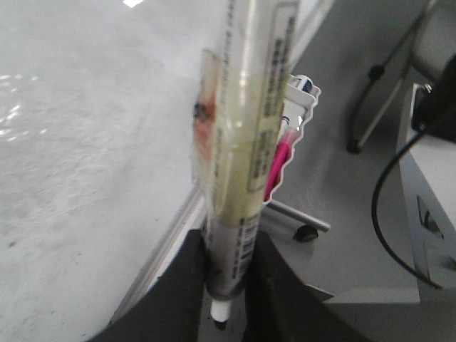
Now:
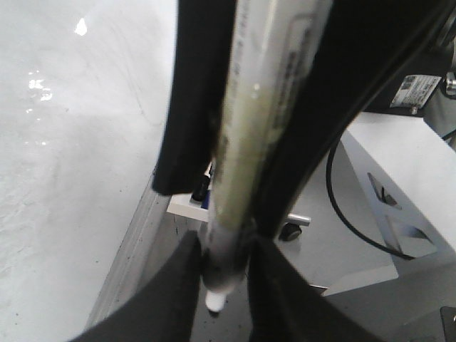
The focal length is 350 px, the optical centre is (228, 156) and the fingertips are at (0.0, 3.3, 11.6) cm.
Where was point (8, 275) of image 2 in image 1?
[79, 213]
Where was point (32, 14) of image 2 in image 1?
out of view
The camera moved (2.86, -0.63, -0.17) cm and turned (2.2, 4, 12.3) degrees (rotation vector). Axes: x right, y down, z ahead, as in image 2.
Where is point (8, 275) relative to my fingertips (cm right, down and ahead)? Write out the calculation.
In image 1: (79, 213)
Lens distortion: small
With the camera's turn undone = (79, 213) rotated by (-2.2, -4, -12.3) degrees = (66, 263)
Parallax in x = 66 - 8 = 58 px
Pixels from centre = 66 - 228 = -162 px
Depth = (focal length × move right - pixels from centre × move ahead) / parallax = (350 × 2.86 - (-162) × (-0.17)) / 58 = (1001 - 27.54) / 58 = 973.46 / 58 = 16.8 cm
Right of the camera ≈ -10.4 cm
Down from the camera ≈ 5.6 cm
Offset = (right, down, depth) - fingertips = (-10.4, 5.6, 16.8) - (0.0, 3.3, 11.6) = (-10.4, 2.3, 5.2) cm
Is that point where the fingertips would close? no
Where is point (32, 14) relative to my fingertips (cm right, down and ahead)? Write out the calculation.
In image 1: out of view, so can't triangulate
Estimated depth ≈ 21.1 cm
Right of the camera = (x - centre x) × depth / focal length = (32 - 228) × 21.1 / 350 = -11.8 cm
Down from the camera = (y - centre y) × depth / focal length = (14 - 156) × 21.1 / 350 = -8.6 cm
Offset = (right, down, depth) - fingertips = (-11.8, -8.6, 21.1) - (0.0, 3.3, 11.6) = (-11.8, -11.9, 9.5) cm
Is that point where the fingertips would close? no
